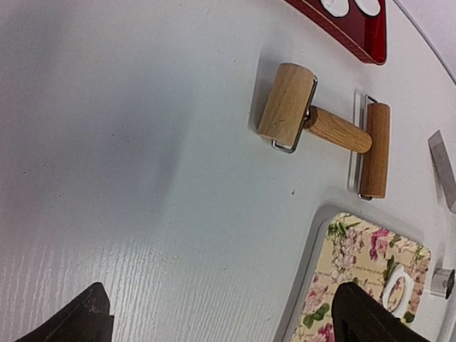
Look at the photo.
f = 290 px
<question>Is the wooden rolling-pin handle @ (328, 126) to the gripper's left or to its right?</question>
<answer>right</answer>
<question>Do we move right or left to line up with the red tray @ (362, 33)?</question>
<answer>right</answer>
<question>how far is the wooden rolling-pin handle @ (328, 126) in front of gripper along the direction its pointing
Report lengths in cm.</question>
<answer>16.5</answer>
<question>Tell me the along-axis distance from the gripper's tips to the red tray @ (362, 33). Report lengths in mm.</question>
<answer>301</answer>
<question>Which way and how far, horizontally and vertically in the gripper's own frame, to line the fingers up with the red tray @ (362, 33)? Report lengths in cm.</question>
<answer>right 17.4 / up 8.6</answer>
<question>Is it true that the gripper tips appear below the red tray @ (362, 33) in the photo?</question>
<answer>yes</answer>
